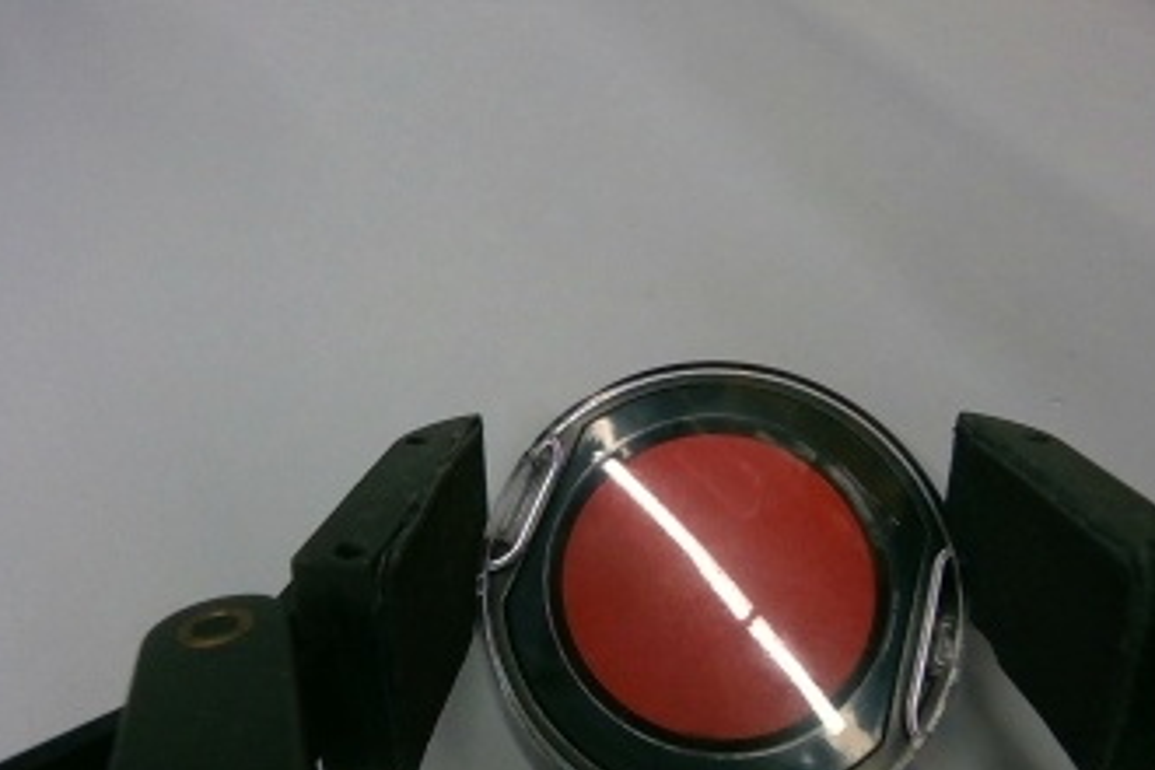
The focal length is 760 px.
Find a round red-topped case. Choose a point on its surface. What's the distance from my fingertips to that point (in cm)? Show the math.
Where the fingertips would meet: pixel (713, 463), depth ~ 11.2 cm
Round red-topped case: pixel (722, 600), depth ~ 8.3 cm
Forward = object depth - fingertip depth = 8.3 - 11.2 = -2.9 cm
Right of the fingertips ~ -0.1 cm
Down from the fingertips ~ 1.3 cm
Total distance = sqrt(forward**2 + right**2 + down**2) = sqrt((-2.9)**2 + (-0.1)**2 + 1.3**2) = 3.2 cm
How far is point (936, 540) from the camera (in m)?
0.086
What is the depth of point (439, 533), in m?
0.075
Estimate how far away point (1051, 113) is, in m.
0.143
